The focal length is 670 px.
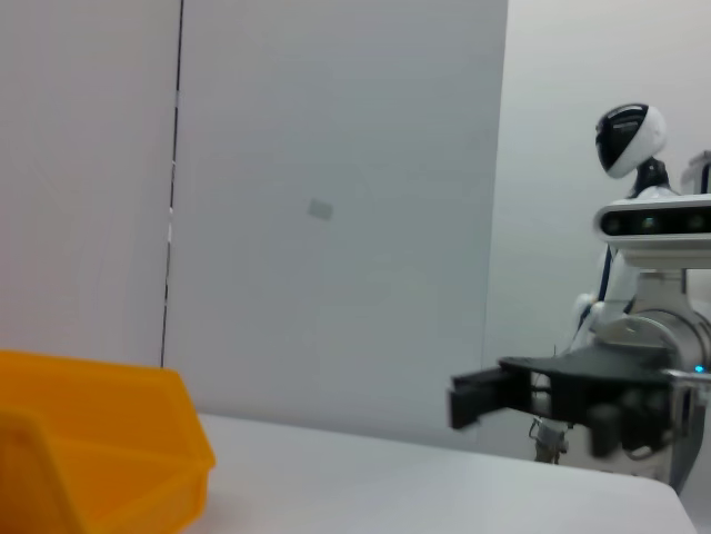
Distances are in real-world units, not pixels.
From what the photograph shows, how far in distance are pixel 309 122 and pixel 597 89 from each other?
6.376 ft

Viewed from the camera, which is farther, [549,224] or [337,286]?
[549,224]

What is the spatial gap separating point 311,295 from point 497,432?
6.734 feet

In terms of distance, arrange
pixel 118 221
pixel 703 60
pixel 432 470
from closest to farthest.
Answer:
pixel 432 470, pixel 118 221, pixel 703 60

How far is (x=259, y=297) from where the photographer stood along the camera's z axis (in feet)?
2.749

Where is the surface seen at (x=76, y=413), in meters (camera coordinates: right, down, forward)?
(-0.199, 0.105, 0.501)

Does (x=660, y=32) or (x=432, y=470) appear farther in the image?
(x=660, y=32)

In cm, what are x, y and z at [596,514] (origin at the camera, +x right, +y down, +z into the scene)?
(21.4, 21.2, 59.2)

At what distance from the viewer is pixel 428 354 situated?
0.785 metres

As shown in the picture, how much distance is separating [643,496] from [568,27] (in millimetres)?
2181

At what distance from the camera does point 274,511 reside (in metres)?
0.558

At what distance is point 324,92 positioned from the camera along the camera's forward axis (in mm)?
816

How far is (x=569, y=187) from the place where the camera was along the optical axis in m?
2.533

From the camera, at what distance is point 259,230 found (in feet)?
2.750

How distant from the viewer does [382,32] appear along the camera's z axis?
2.616ft

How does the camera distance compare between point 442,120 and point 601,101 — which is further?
point 601,101

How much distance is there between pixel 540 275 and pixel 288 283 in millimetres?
1923

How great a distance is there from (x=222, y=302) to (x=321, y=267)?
136 mm

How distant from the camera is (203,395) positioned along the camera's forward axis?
856mm

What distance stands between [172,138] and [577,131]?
6.486ft

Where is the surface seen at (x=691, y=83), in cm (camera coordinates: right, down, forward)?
(120.1, -65.1, 239.2)

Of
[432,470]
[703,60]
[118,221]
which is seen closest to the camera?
[432,470]

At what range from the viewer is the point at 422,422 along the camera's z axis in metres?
0.786
